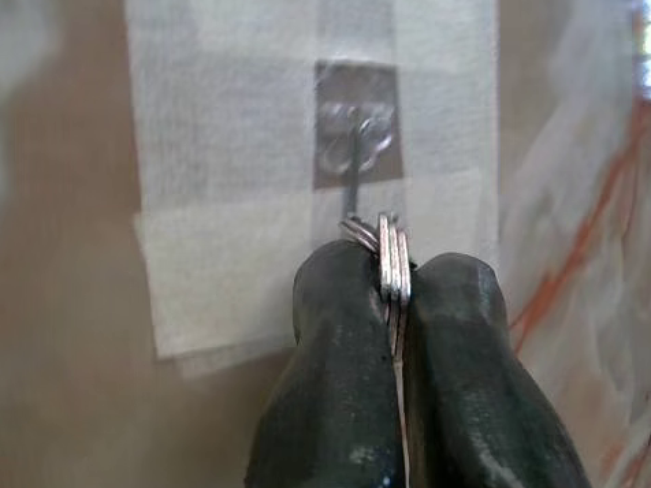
The spot at (127, 379) is how far from the camera in cm?
~10.5 cm
Estimate the extra distance from the camera to the spot at (133, 409) compared with the spot at (572, 450). Give it in cm.
~4.7 cm
Give me the direct distance from the spot at (338, 101) to the spot at (218, 100). Give it in cm.
~2.6 cm
how far between the spot at (133, 409) and the spot at (330, 222)
Give it in cm.
~5.4 cm
